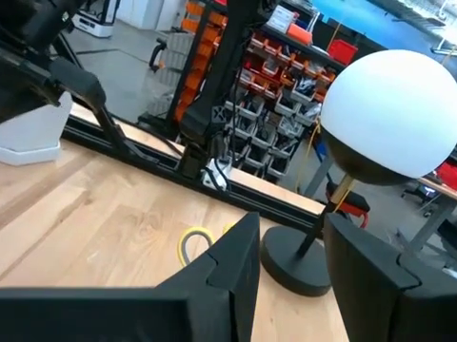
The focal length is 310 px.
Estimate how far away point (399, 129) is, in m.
0.395
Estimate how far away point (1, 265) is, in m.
0.334
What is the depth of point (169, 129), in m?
2.690
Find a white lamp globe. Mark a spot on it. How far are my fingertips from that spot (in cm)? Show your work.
Where the fingertips would meet: pixel (290, 225), depth ≈ 10.9 cm
White lamp globe: pixel (393, 105), depth ≈ 39.7 cm
Ahead = object depth - fingertip depth = 39.7 - 10.9 = 28.8 cm
Right of the fingertips ≈ 16.3 cm
Down from the fingertips ≈ -10.6 cm
Distance = √(ahead² + right² + down²) = √(28.8² + 16.3² + (-10.6)²) = 34.7 cm
